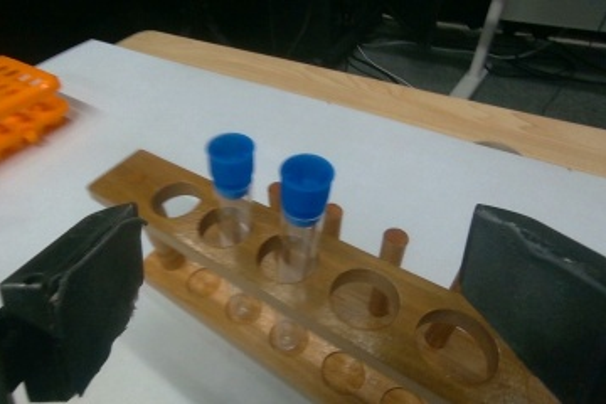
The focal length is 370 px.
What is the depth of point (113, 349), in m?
0.21
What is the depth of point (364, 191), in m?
0.27
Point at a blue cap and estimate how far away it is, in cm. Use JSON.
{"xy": [307, 170], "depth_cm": 11.0}
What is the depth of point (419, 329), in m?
0.12
